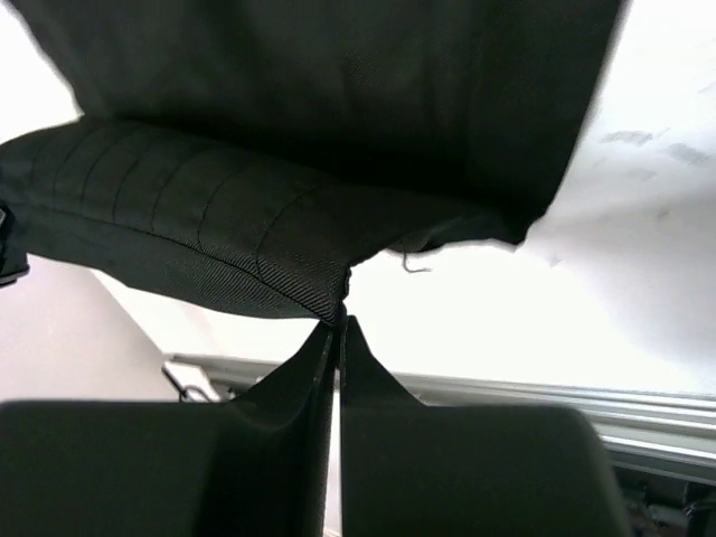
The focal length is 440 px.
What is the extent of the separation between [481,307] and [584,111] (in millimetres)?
130

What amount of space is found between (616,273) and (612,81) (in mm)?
87

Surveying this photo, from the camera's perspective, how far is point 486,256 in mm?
241

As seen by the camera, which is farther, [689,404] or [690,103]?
[689,404]

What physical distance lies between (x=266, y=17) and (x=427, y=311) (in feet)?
0.651

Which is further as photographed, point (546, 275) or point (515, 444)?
point (546, 275)

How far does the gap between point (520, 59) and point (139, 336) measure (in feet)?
3.021

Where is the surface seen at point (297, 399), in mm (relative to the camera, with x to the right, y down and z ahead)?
(-11, 22, 79)

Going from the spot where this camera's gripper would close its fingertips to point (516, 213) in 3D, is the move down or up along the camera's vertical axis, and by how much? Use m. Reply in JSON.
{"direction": "up", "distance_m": 0.046}

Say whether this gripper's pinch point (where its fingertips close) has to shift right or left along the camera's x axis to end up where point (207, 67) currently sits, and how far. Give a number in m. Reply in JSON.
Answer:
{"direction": "left", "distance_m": 0.085}

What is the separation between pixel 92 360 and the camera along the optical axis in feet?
2.769

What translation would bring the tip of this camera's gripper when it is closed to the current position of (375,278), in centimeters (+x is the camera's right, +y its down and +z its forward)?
(1.8, -1.5, 16.1)

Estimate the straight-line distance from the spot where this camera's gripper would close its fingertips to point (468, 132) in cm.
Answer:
10.9

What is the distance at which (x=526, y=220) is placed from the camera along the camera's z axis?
8.26 inches

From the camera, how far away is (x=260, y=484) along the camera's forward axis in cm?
4.6

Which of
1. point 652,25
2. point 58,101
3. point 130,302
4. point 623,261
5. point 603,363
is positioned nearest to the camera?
point 652,25

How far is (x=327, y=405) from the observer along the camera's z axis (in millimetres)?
76

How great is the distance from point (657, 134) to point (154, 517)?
192 millimetres

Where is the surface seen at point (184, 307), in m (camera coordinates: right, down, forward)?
(-0.240, 0.044, 0.600)

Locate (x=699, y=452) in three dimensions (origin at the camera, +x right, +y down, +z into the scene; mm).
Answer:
(188, 98, 238)

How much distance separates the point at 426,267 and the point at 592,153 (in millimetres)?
119

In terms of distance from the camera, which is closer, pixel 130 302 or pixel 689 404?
pixel 689 404

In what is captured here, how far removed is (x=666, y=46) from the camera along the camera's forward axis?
143 millimetres

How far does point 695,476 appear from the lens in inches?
9.56

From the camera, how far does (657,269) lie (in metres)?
0.190

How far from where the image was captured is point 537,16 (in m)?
0.154

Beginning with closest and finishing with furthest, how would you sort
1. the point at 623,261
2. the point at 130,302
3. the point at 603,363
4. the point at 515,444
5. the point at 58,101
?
the point at 515,444
the point at 623,261
the point at 603,363
the point at 58,101
the point at 130,302
